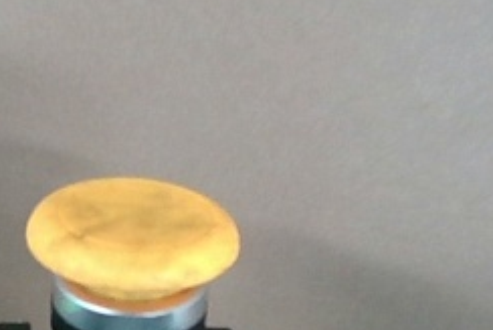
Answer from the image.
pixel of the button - 130,239
